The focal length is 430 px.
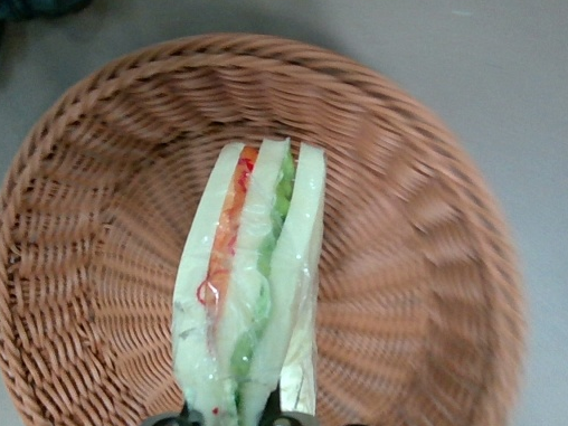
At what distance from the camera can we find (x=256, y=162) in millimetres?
175

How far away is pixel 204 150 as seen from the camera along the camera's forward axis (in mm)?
255

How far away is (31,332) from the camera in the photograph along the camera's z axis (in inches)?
10.28

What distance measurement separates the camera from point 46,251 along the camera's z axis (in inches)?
10.28

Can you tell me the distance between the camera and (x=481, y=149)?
0.239 metres

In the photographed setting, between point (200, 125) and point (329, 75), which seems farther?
point (200, 125)

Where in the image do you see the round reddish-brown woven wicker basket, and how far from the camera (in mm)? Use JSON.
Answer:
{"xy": [78, 280], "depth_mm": 280}

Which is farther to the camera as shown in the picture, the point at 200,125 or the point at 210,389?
the point at 200,125

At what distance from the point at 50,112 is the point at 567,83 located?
27.1cm

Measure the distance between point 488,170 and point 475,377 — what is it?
0.364ft

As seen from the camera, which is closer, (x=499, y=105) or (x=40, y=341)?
(x=499, y=105)

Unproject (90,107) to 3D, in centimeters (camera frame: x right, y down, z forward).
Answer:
(-9.8, -5.3, 22.2)

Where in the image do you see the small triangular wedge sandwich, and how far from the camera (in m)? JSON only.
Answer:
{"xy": [251, 303], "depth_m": 0.139}

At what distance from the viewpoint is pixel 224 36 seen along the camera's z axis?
206mm

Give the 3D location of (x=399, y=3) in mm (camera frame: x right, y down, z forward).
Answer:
(64, -115, 237)

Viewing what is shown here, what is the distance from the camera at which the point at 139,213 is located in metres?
0.269

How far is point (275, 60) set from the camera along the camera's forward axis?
0.663 ft

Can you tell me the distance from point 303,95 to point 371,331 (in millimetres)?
138

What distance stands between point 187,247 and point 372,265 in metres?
0.127
